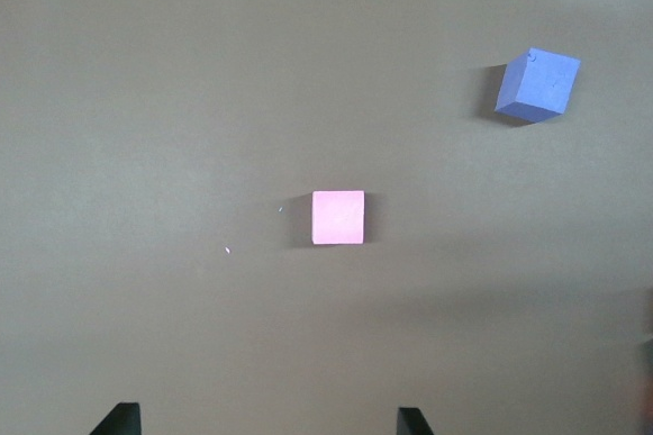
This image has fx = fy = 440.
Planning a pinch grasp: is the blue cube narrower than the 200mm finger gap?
Yes
